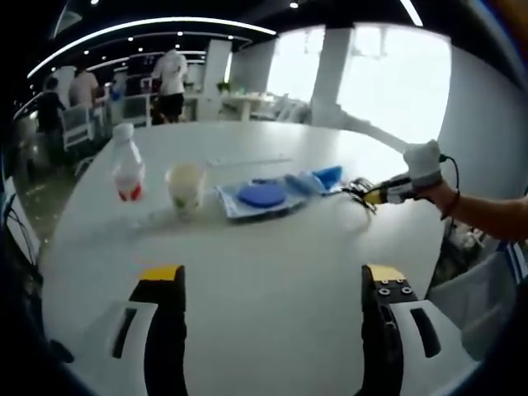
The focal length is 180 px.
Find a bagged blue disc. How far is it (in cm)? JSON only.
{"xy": [262, 195], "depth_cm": 36.9}
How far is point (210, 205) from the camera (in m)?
0.33
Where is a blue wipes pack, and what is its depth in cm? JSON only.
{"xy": [329, 174], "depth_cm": 48.1}
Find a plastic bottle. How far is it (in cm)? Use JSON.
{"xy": [128, 167], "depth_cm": 18.4}
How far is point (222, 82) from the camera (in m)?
2.93
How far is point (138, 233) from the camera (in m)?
0.23
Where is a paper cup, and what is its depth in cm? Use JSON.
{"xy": [186, 186], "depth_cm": 24.3}
